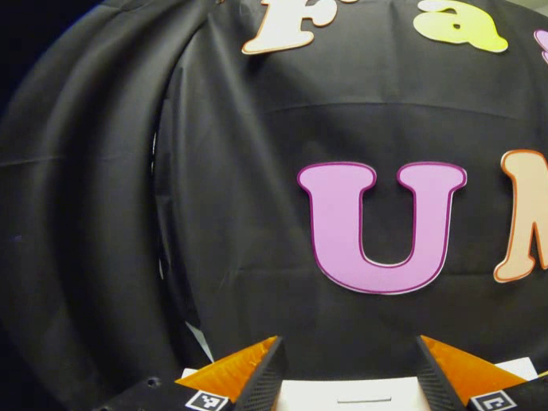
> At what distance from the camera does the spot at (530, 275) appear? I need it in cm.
Its depth is about 29 centimeters.
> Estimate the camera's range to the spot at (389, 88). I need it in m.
Around 0.38 meters.
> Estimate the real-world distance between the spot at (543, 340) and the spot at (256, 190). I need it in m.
I get 0.80 meters.
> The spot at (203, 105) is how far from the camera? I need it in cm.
I'd say 47 centimeters.
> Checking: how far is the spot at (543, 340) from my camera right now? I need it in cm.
It's about 26 centimeters away.
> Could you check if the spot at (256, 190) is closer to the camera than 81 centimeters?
yep
